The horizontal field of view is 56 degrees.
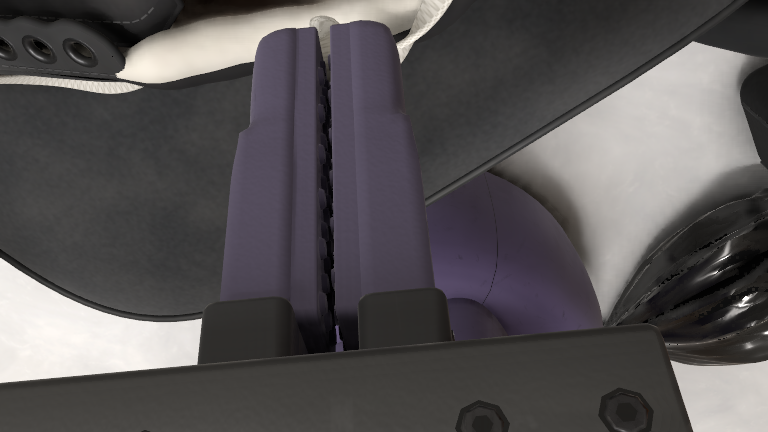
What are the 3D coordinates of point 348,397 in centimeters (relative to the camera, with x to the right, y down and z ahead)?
(-0.3, 1.7, 6.9)

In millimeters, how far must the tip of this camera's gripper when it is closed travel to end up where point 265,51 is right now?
14

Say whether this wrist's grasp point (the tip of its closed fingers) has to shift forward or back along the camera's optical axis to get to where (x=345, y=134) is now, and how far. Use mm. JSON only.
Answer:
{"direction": "back", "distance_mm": 23}

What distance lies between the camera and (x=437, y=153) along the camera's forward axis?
1.068 ft

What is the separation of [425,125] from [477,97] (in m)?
0.025

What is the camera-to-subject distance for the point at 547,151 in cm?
83.0

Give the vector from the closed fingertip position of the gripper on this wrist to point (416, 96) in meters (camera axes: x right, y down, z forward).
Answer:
(0.023, -0.024, 0.181)

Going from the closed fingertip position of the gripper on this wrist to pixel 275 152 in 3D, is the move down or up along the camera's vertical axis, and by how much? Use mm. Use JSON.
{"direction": "down", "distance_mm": 18}

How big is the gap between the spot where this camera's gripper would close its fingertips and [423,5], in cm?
7.2

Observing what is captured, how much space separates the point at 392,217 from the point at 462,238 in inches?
23.78

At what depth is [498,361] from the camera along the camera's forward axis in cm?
7.0

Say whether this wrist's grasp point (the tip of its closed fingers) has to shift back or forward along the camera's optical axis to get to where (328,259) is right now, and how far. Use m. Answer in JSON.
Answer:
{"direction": "back", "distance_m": 0.028}

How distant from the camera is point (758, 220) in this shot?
799mm

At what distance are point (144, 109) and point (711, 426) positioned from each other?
100.8cm

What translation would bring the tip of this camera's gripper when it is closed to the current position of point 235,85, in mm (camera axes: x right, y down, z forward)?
(-53, -28, 177)

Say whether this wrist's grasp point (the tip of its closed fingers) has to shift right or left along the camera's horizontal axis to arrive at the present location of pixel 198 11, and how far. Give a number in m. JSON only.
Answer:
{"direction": "left", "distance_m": 0.053}

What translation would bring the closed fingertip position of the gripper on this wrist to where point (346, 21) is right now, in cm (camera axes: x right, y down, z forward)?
(-0.1, -2.8, 7.7)

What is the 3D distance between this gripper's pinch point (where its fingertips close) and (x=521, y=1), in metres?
0.181

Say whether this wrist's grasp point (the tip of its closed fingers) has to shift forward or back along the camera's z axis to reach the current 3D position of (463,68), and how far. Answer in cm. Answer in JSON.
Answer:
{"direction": "forward", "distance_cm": 17.4}

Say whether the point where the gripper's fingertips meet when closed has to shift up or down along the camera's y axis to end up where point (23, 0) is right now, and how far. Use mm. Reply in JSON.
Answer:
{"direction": "up", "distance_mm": 36}
